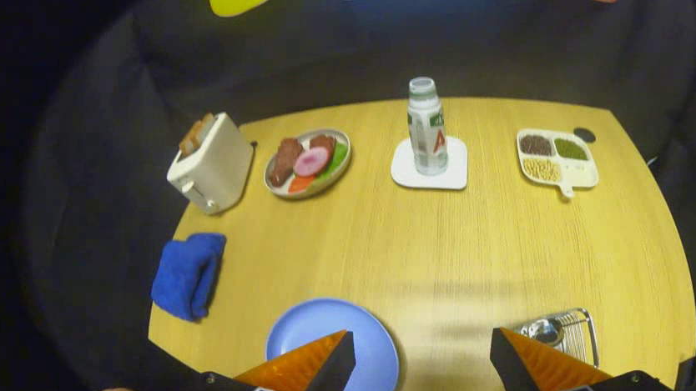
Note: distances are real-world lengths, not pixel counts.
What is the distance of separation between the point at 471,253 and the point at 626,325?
0.288 metres

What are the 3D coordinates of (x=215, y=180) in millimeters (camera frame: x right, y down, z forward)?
(-317, -49, 595)

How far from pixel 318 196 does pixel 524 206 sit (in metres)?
0.403

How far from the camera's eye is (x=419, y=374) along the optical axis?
287 mm

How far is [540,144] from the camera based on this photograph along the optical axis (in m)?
0.434

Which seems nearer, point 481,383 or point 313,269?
point 481,383

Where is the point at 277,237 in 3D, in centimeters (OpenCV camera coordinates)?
(-15.0, 9.3, 55.6)

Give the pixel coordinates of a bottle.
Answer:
(428, 138)

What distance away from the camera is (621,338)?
179 mm

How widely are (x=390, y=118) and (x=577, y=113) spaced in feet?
1.555

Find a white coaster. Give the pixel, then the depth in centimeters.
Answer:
(454, 169), 47.9 centimeters

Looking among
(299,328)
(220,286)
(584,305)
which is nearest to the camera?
(584,305)

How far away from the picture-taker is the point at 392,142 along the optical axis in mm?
606

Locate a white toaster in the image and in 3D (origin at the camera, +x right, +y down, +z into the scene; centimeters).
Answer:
(214,160), at (-32.5, -10.3, 59.5)

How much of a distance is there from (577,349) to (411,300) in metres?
0.260

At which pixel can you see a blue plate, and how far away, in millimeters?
(370,345), 326 millimeters

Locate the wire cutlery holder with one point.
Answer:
(572,333)

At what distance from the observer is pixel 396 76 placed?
0.600 metres

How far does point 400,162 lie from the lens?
541 millimetres

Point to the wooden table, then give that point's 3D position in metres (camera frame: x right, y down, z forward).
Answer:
(454,253), at (0.159, 0.101, 0.383)

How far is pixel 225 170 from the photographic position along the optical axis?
0.637 metres

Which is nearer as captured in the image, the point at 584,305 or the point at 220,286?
the point at 584,305

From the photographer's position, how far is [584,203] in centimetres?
33.6
